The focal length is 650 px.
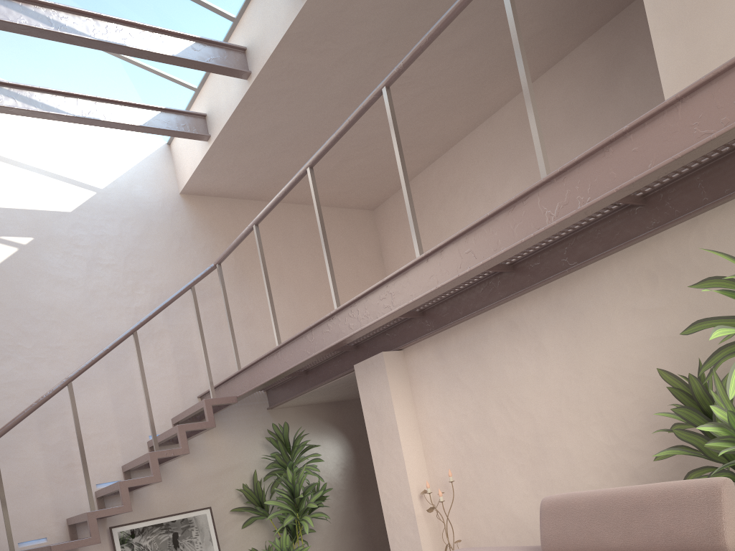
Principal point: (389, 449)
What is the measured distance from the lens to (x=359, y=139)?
19.9 ft

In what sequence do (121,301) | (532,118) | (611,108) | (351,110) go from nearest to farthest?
(532,118) → (611,108) → (351,110) → (121,301)

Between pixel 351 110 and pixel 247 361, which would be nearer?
pixel 351 110

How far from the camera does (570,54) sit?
5358mm

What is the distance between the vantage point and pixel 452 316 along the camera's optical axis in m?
4.27

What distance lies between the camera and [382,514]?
7241 millimetres

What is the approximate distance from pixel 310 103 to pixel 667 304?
368cm

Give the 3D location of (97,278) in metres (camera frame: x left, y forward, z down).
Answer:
(2.63, 5.86, -1.54)

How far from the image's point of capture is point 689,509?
2.16 meters

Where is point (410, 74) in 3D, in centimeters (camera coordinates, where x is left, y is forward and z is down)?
(-17, 522, -301)

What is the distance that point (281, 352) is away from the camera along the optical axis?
478cm

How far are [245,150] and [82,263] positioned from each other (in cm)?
178

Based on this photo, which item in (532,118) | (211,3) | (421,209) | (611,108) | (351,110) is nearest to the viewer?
(532,118)

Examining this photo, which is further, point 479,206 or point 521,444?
point 479,206

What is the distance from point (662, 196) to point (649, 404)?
0.97 m

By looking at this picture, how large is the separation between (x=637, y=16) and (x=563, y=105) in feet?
2.64

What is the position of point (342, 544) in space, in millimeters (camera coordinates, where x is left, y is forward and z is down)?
(497, 6901, 1007)

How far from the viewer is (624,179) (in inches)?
94.9

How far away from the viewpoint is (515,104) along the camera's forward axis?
5.88 metres

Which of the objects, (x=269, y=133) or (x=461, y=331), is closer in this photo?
(x=461, y=331)

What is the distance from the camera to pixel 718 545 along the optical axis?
2.08m

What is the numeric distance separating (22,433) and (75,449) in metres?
0.42

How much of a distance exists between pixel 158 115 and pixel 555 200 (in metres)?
4.19
